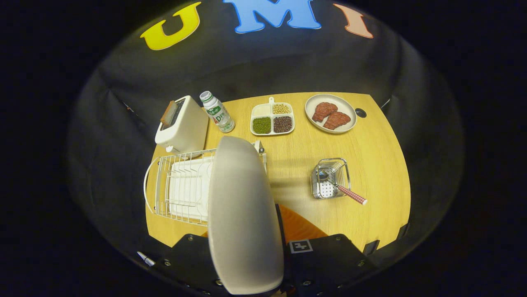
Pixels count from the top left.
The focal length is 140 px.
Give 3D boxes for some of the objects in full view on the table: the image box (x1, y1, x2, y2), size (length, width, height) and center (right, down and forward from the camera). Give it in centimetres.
- metal wire basket: [311, 158, 351, 199]; [12.6, 12.6, 7.3]; [18.9, 8.4, 32.1] cm

